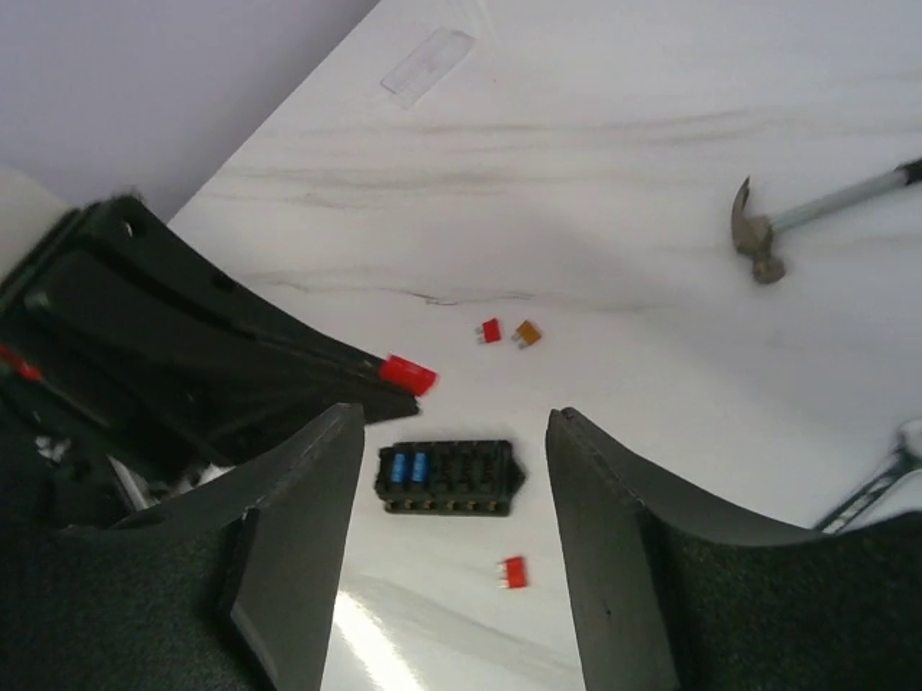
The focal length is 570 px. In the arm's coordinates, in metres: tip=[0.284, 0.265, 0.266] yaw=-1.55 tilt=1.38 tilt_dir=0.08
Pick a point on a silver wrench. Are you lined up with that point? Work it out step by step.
Silver wrench: pixel (856, 503)
Going straight down, the gripper lands at: (590, 555)
Error right in the image ~ 0.152 m
Error up in the image ~ 0.018 m
Image right, in the arm's axes = (cos(yaw), sin(yaw)) = (cos(-1.55), sin(-1.55)) = (0.021, -1.000)
Image up, in the arm's axes = (-sin(yaw), cos(yaw)) = (1.000, 0.021)
Move = error right * image right + error up * image up = 0.152 * (0.021, -1.000) + 0.018 * (1.000, 0.021) = (0.021, -0.152) m
New position = tip + move = (0.284, 0.265) + (0.021, -0.152) = (0.305, 0.113) m
Distance to move = sqrt(0.021**2 + (-0.152)**2) = 0.153 m
Lined up (within 0.02 m)? 0.153 >= 0.02, so no
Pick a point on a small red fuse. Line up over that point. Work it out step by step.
Small red fuse: pixel (513, 569)
Going straight down, the gripper lands at: (590, 555)
Error right in the image ~ -0.051 m
Error up in the image ~ -0.006 m
Image right, in the arm's axes = (cos(yaw), sin(yaw)) = (cos(-1.55), sin(-1.55)) = (0.021, -1.000)
Image up, in the arm's axes = (-sin(yaw), cos(yaw)) = (1.000, 0.021)
Move = error right * image right + error up * image up = -0.051 * (0.021, -1.000) + (-0.006) * (1.000, 0.021) = (-0.007, 0.051) m
New position = tip + move = (0.284, 0.265) + (-0.007, 0.051) = (0.277, 0.316) m
Distance to move = sqrt((-0.007)**2 + 0.051**2) = 0.051 m
Lined up to begin with (within 0.02 m)? 0.051 >= 0.02, so no
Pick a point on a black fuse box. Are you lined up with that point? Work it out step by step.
Black fuse box: pixel (447, 478)
Going straight down, the gripper lands at: (590, 555)
Error right in the image ~ -0.087 m
Error up in the image ~ 0.051 m
Image right, in the arm's axes = (cos(yaw), sin(yaw)) = (cos(-1.55), sin(-1.55)) = (0.021, -1.000)
Image up, in the arm's axes = (-sin(yaw), cos(yaw)) = (1.000, 0.021)
Move = error right * image right + error up * image up = -0.087 * (0.021, -1.000) + 0.051 * (1.000, 0.021) = (0.049, 0.088) m
New position = tip + move = (0.284, 0.265) + (0.049, 0.088) = (0.333, 0.353) m
Distance to move = sqrt(0.049**2 + 0.088**2) = 0.101 m
Lined up (within 0.02 m)? 0.101 >= 0.02, so no
